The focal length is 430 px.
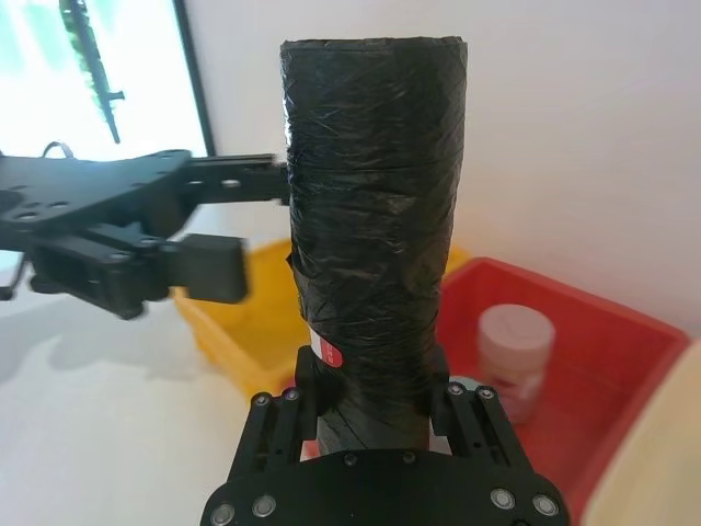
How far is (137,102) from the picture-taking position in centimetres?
123.9

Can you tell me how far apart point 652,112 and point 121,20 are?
126.4 centimetres

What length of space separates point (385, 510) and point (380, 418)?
4.9cm

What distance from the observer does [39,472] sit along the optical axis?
1.058 feet

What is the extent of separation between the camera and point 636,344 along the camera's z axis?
322 millimetres

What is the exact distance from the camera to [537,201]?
416 millimetres

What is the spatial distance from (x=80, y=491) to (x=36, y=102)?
1675mm

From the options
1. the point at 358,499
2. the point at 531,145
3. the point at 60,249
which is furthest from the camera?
the point at 531,145

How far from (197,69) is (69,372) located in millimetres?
644

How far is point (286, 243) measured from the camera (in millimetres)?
473

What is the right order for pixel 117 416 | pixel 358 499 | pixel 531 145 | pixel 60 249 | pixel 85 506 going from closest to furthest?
pixel 358 499
pixel 60 249
pixel 85 506
pixel 117 416
pixel 531 145

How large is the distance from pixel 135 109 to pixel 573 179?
50.14 inches

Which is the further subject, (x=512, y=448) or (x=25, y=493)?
(x=25, y=493)

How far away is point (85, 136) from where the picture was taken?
153.3 centimetres

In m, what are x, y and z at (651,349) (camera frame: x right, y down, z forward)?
(0.221, 0.064, 0.316)

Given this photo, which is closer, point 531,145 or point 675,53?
point 675,53

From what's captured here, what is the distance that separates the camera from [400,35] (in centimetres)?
46.4

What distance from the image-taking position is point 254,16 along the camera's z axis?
2.124ft

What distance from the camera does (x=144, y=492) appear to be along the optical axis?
0.994ft

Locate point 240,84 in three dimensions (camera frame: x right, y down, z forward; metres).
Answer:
(-0.192, -0.308, 0.748)

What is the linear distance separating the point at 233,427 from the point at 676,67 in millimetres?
425

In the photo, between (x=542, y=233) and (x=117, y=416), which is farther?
(x=542, y=233)

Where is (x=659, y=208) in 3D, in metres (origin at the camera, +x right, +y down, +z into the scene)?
(0.246, -0.043, 0.341)
